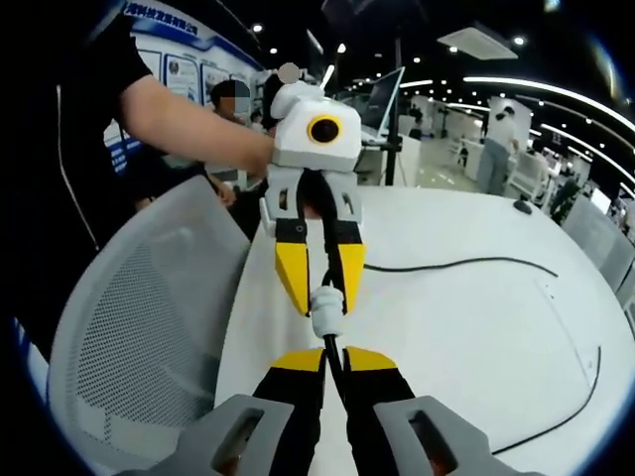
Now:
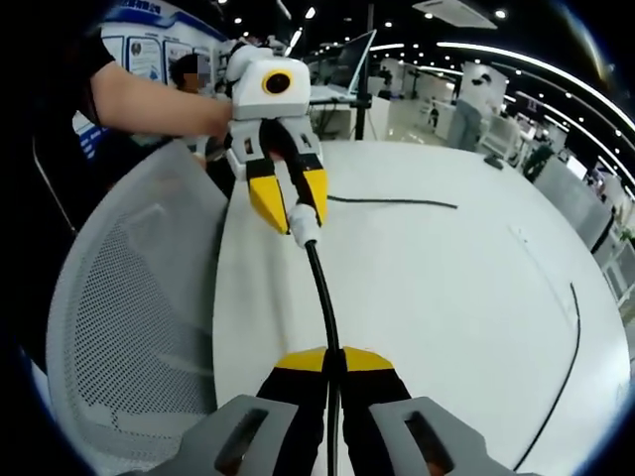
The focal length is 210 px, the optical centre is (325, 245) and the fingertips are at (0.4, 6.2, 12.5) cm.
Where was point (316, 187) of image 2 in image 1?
[349, 266]
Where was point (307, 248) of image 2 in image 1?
[325, 339]
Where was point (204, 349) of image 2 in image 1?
[210, 374]
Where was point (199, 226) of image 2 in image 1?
[219, 262]
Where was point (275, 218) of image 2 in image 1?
[296, 298]
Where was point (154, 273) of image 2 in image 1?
[170, 294]
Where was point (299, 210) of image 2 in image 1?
[324, 292]
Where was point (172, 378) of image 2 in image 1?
[174, 394]
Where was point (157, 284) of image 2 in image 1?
[172, 305]
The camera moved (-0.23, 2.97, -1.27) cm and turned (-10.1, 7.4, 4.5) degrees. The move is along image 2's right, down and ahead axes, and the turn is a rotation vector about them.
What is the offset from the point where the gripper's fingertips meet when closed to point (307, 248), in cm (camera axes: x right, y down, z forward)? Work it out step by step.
In image 1: (325, 339)
Lens distortion: too large to triangulate
Depth by eye ≈ 13.8 cm
Right of the camera = (x - centre x) · depth / focal length = (307 - 325) · 13.8 / 210 = -1.2 cm
Down from the camera = (y - centre y) · depth / focal length = (248 - 245) · 13.8 / 210 = 0.2 cm
From the fingertips = (right, down, depth) - fingertips = (-1.2, 0.2, 13.8) - (0.4, 6.2, 12.5) = (-1.6, -6.0, 1.3) cm
Would the fingertips close on that exact spot? no
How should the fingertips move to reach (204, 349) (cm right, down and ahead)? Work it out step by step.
In image 1: (210, 374)
Lens distortion: too large to triangulate
Depth by eye ≈ 19.8 cm
Right of the camera ≈ -14.3 cm
Down from the camera ≈ 12.3 cm
From the fingertips = (right, down, depth) - fingertips = (-14.3, 12.3, 19.8) - (0.4, 6.2, 12.5) = (-14.7, 6.1, 7.3) cm
Would the fingertips close on that exact spot? no
